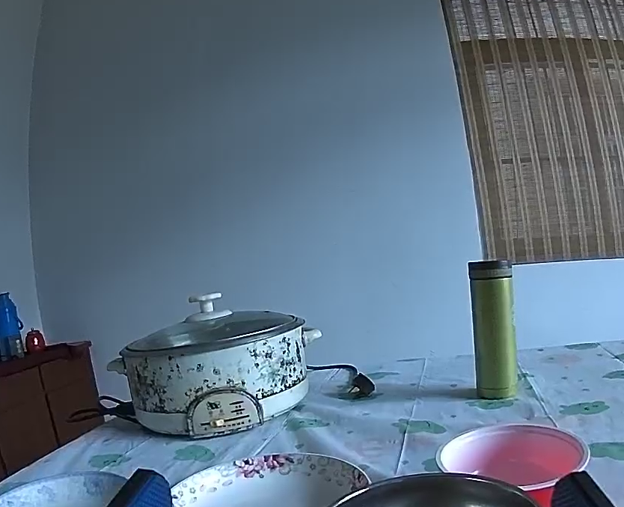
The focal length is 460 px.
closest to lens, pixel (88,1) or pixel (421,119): Pixel (421,119)
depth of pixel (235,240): 2.2 m
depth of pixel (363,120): 2.0 m
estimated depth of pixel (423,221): 1.9 m
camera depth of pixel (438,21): 1.9 m
